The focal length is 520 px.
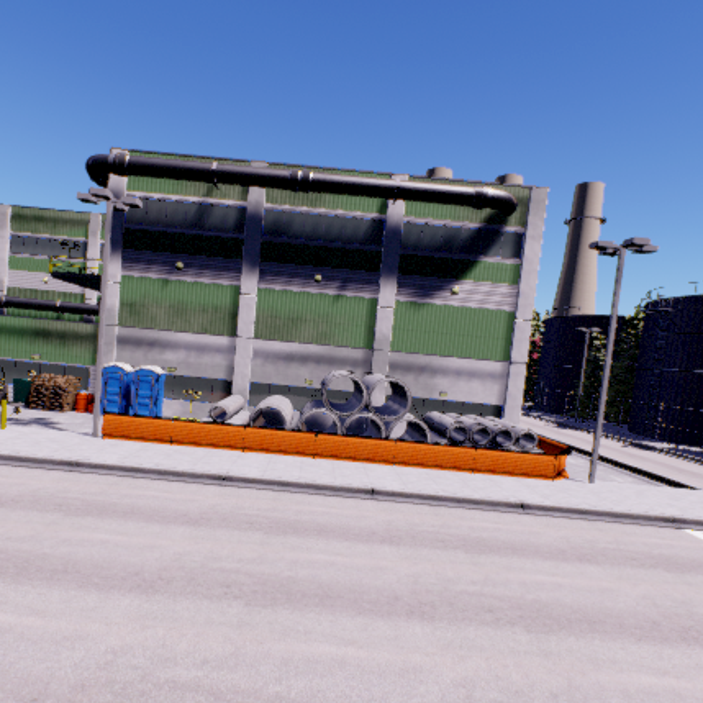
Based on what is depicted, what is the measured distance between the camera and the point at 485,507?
17.4 metres

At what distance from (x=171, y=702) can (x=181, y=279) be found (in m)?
26.9

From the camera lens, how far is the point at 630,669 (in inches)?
329

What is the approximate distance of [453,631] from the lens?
8.82 m

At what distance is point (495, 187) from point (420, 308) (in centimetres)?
804

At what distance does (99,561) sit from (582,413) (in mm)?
60983

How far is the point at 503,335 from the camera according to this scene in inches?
1248

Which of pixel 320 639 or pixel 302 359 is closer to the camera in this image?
pixel 320 639

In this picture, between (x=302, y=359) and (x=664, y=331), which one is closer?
(x=302, y=359)

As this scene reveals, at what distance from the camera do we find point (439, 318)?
31.4 m

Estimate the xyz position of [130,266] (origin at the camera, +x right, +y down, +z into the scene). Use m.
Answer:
(-12.95, -4.94, 30.06)

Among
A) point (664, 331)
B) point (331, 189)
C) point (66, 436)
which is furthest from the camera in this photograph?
point (664, 331)

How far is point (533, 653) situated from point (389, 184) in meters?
25.3

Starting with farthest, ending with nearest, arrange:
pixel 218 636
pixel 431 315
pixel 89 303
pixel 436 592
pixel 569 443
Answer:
pixel 89 303 → pixel 569 443 → pixel 431 315 → pixel 436 592 → pixel 218 636

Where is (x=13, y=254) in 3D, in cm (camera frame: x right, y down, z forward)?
(-2994, -856, 4485)

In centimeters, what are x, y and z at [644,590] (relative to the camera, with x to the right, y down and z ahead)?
(646, 533, 1182)

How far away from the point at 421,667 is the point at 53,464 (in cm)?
1422

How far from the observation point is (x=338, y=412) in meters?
24.8

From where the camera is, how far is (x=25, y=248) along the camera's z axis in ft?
148

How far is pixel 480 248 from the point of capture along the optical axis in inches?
1250

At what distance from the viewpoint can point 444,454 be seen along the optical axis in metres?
21.9

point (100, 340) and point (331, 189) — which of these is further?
point (331, 189)

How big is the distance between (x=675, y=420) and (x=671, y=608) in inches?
1591
